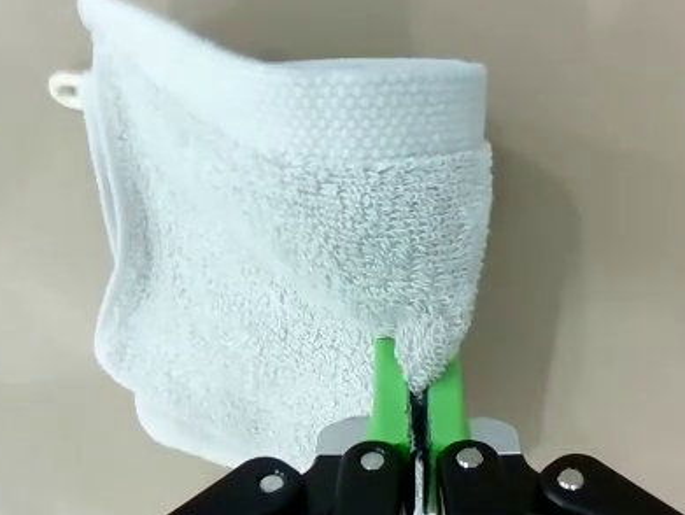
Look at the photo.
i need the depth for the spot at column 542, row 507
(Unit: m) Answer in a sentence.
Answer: From the lens, the spot at column 542, row 507 is about 0.092 m away.
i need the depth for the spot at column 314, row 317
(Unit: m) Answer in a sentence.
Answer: From the lens, the spot at column 314, row 317 is about 0.161 m away.
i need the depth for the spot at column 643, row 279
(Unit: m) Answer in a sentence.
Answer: From the lens, the spot at column 643, row 279 is about 0.185 m away.
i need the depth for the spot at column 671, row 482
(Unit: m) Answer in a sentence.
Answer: From the lens, the spot at column 671, row 482 is about 0.200 m away.
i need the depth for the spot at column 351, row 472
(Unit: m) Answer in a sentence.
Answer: From the lens, the spot at column 351, row 472 is about 0.102 m away.
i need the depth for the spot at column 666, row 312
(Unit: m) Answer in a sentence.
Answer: From the lens, the spot at column 666, row 312 is about 0.184 m away.
